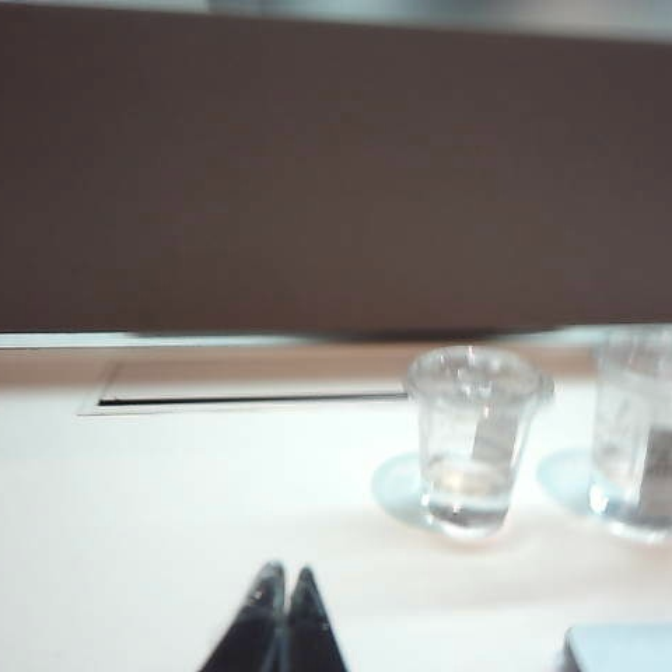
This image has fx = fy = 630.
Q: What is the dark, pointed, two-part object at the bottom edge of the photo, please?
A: The gripper's fingers
Q: Would you say the spot at pixel (473, 438) is left or right of the gripper?
A: right
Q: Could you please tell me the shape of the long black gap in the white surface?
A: It is a long, thin, straight strip.
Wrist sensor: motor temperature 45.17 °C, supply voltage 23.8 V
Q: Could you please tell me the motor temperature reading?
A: 45.17 °C
Q: Ignoring left-right and up-down, how far ahead of the fingers along the gripper's pointing direction is the spot at pixel (473, 438)? [cm] Digits only.
A: 26.1
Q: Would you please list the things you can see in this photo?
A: Clear cups, round coasters, a white table, a wide brown panel, gripper fingers, a pale blue object
